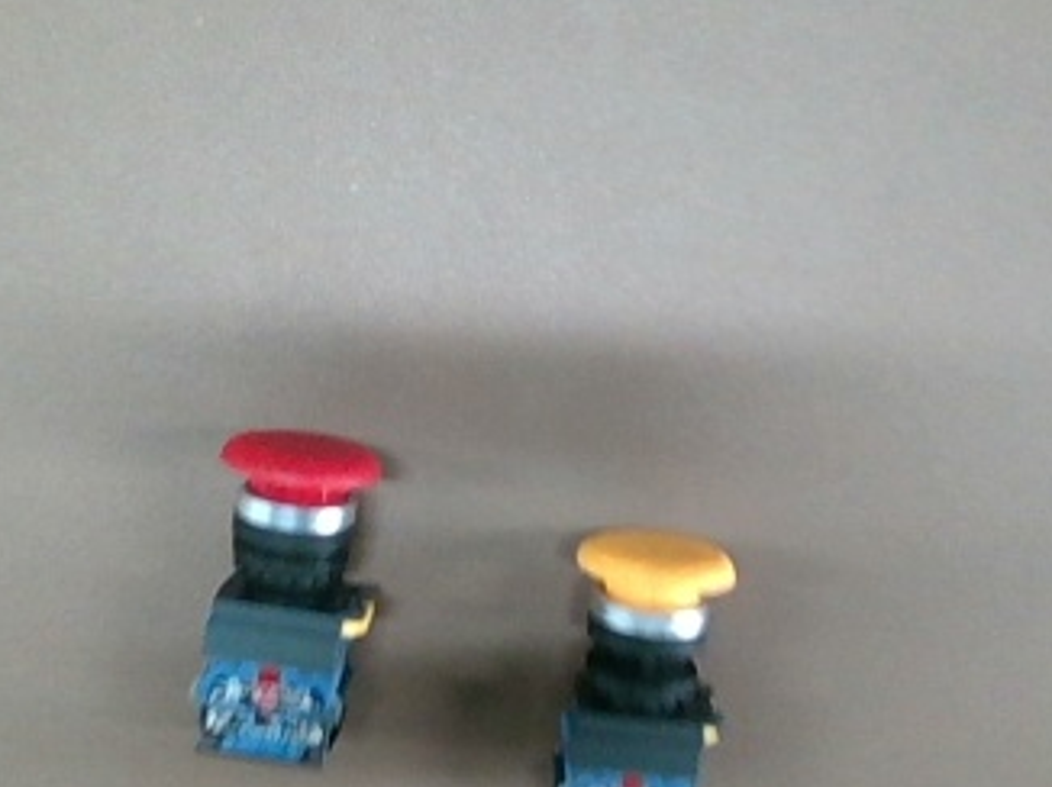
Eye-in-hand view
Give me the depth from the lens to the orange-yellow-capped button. 30.2 centimetres
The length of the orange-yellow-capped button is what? 3.6 centimetres
